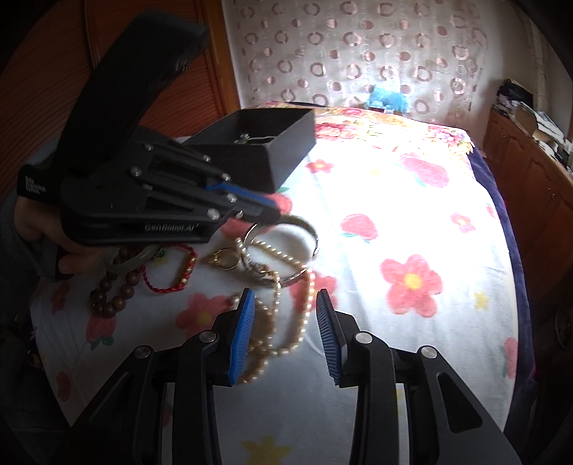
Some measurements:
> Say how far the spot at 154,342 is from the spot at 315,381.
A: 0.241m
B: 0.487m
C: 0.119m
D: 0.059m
C: 0.119m
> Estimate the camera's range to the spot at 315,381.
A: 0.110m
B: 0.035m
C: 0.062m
A: 0.110m
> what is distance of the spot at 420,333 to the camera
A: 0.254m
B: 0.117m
B: 0.117m
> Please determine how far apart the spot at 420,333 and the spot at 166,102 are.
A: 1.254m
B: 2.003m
A: 1.254m
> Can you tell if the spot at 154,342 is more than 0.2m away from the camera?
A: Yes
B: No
B: No
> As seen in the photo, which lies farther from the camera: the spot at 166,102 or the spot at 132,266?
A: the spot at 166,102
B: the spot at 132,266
A: the spot at 166,102
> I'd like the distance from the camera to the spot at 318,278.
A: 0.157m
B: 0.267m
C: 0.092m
A: 0.157m
